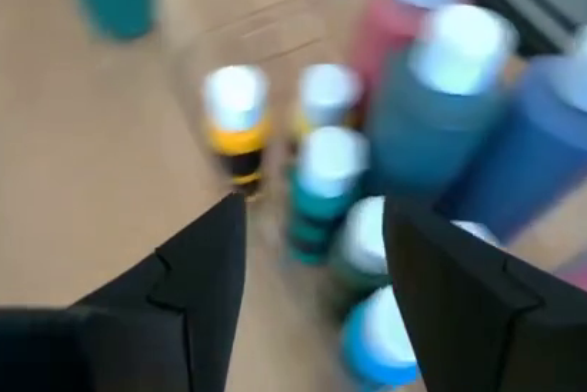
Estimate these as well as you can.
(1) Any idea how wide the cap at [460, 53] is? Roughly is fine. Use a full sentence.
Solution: In reality, the cap at [460, 53] is 3 cm wide.
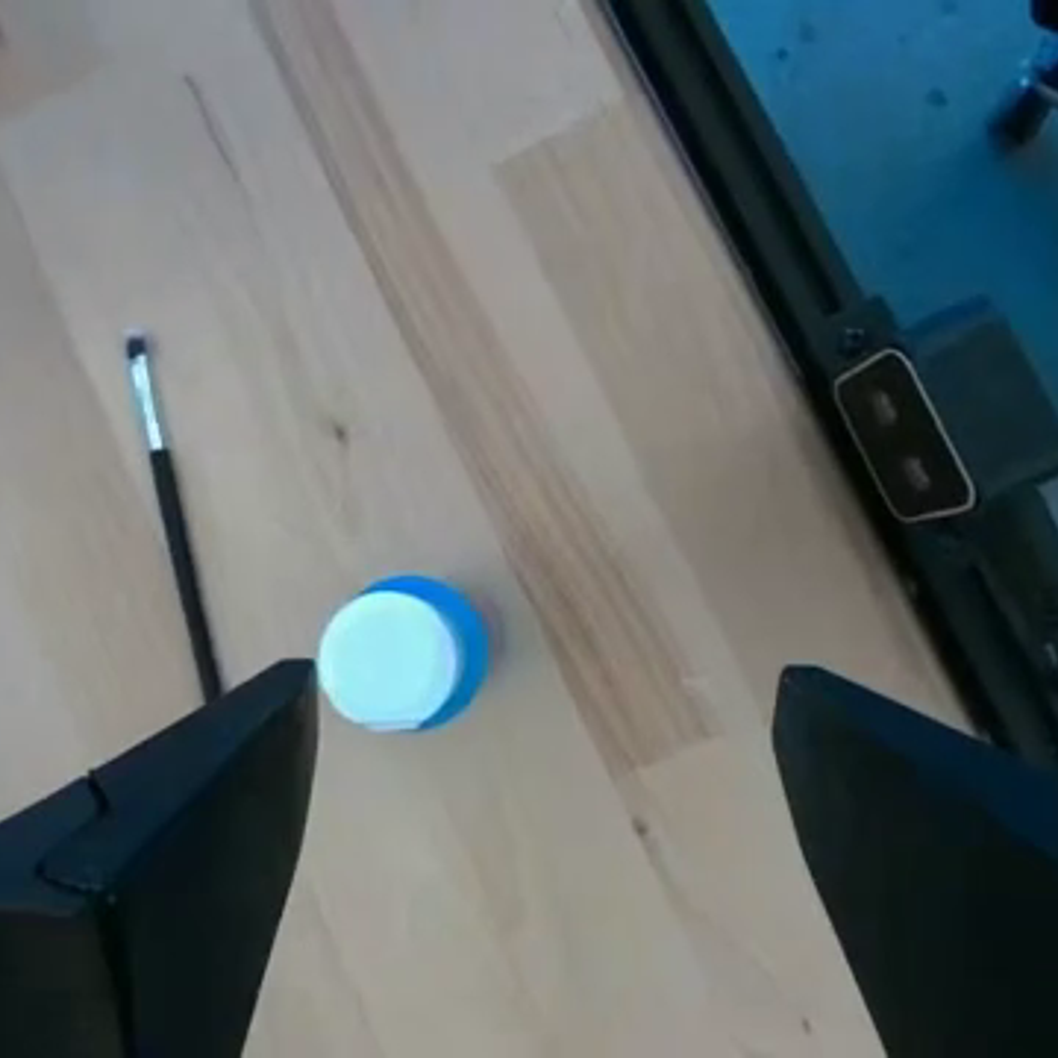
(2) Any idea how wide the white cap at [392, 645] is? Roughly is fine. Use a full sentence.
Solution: In reality, the white cap at [392, 645] is 3 cm wide.
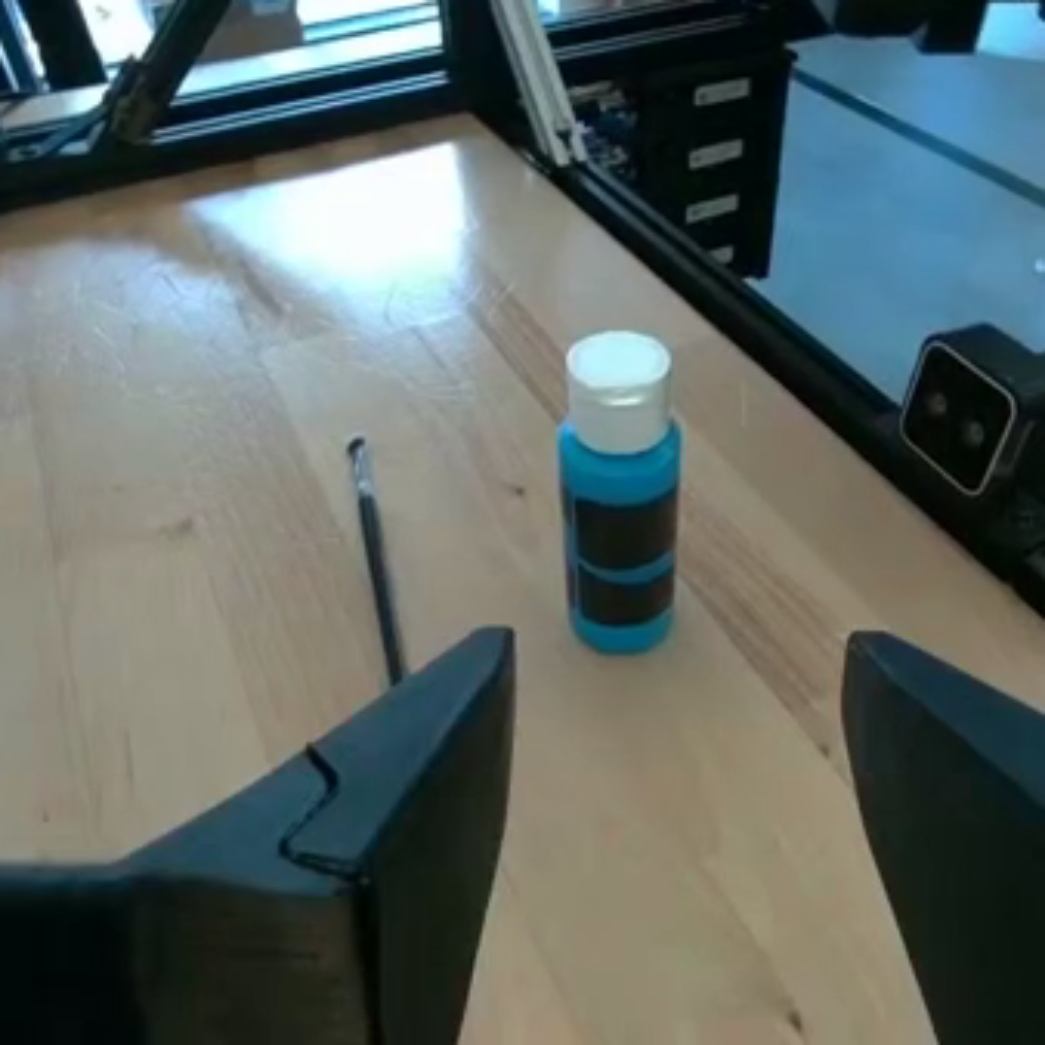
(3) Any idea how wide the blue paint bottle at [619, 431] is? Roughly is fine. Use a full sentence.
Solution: In reality, the blue paint bottle at [619, 431] is 3 cm wide.
